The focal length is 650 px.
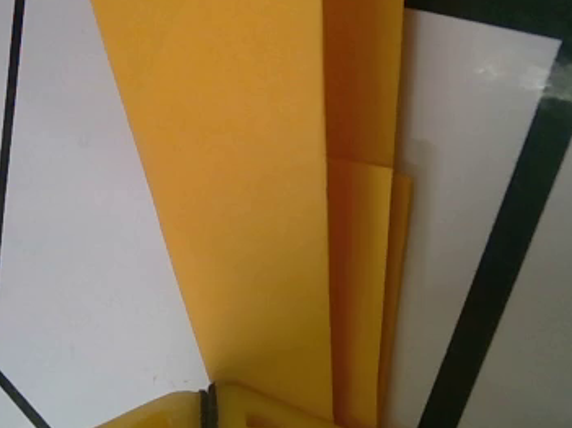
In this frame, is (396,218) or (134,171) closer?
(396,218)

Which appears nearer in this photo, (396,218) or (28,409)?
(396,218)

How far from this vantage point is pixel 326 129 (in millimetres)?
73

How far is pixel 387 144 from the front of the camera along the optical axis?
0.072m

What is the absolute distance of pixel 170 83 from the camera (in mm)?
81

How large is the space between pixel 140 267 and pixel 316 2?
57 mm

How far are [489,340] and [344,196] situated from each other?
2.2 centimetres

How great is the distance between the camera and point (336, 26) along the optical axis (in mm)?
69

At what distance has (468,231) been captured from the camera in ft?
0.234

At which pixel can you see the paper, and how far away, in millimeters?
(232, 38), 74 millimeters

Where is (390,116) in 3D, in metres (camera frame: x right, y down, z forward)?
(0.011, -0.011, 0.071)

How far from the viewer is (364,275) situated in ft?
0.248

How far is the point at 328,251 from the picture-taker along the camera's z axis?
0.248 ft

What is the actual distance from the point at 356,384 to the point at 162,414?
25 mm

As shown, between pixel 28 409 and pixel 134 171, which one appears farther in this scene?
pixel 28 409

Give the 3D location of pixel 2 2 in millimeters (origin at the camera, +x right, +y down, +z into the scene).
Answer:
(-58, -43, 123)

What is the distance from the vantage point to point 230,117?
0.255 feet

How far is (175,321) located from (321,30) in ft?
0.179
